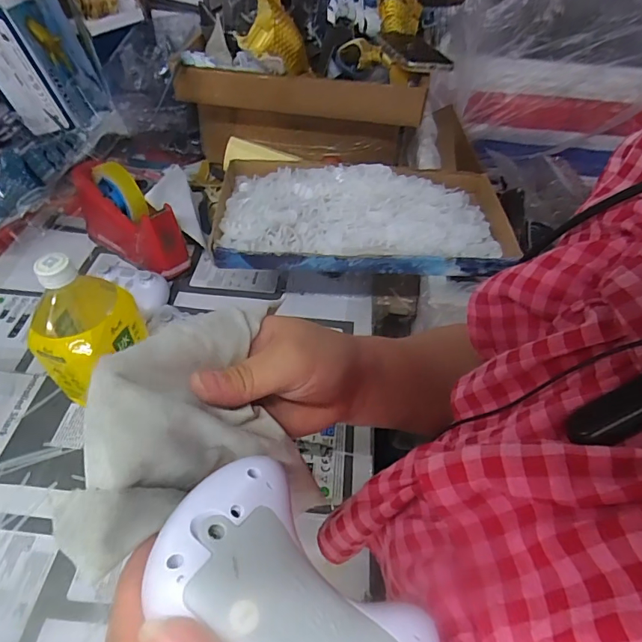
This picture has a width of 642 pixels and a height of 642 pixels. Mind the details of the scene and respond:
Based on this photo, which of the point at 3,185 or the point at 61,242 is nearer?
the point at 3,185

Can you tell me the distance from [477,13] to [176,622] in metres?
1.272

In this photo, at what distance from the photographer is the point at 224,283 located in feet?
2.221

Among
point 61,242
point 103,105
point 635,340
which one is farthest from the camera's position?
point 103,105

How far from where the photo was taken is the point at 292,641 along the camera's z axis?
0.142 meters

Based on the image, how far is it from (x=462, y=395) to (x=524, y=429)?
51 millimetres

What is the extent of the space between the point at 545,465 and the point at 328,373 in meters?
0.099

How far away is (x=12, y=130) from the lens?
2.604 feet

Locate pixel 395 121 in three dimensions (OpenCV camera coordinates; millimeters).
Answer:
(112, -299, 670)

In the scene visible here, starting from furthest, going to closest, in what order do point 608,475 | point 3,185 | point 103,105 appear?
point 103,105
point 3,185
point 608,475

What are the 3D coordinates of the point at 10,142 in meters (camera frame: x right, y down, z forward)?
(-0.555, -0.319, 0.800)

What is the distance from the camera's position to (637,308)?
0.629 ft

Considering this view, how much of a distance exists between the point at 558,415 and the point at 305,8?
72.7cm

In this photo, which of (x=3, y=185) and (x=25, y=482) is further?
(x=3, y=185)

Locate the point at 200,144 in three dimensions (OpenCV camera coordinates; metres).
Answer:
(-0.225, -0.330, 0.834)

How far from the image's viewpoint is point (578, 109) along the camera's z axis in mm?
1121

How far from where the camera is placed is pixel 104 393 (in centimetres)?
17.0

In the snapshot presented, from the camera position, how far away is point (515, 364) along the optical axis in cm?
22.1

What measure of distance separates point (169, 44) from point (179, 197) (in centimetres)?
35.0

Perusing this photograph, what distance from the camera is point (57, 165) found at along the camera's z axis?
67.8cm

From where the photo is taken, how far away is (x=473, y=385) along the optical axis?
0.791 ft

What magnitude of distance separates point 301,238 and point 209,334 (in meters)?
0.383

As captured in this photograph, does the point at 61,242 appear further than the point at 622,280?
Yes
